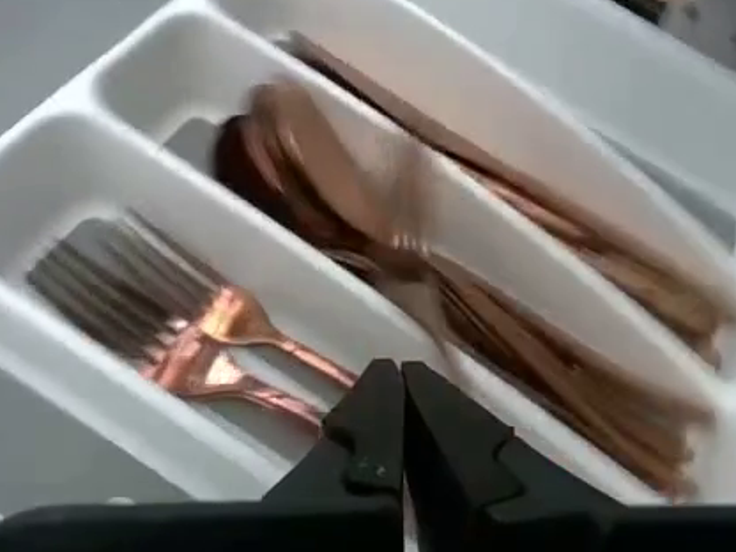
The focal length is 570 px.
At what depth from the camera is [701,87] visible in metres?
0.258

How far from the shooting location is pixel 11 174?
16.4 centimetres

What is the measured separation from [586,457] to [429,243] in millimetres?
93

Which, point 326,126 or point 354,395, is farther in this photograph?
point 326,126

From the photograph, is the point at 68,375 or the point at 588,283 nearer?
the point at 68,375

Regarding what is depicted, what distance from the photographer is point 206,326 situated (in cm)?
19.1

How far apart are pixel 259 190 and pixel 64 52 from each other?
0.118m

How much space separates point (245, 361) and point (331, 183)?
6.7 centimetres

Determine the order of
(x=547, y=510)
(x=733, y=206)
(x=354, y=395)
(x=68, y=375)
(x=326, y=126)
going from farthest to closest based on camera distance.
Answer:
(x=733, y=206)
(x=326, y=126)
(x=68, y=375)
(x=354, y=395)
(x=547, y=510)

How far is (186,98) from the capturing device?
219 millimetres

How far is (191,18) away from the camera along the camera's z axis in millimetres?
199

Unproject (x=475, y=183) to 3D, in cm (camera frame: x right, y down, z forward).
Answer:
(3.8, -3.3, 20.7)

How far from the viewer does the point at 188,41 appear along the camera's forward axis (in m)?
0.203

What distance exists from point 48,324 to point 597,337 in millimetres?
186

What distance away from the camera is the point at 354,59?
9.69 inches

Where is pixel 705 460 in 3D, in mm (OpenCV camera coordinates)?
(125, 69, 212)

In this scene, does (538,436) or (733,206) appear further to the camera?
(733,206)

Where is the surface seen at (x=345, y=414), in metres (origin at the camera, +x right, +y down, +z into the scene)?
(-0.003, 0.020, 0.081)

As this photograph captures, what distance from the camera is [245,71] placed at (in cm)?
21.1

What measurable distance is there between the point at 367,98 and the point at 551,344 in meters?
0.128

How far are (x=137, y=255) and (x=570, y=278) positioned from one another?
0.155m

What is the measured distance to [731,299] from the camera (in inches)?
9.77

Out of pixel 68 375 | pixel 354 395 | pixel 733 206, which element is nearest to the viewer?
pixel 354 395
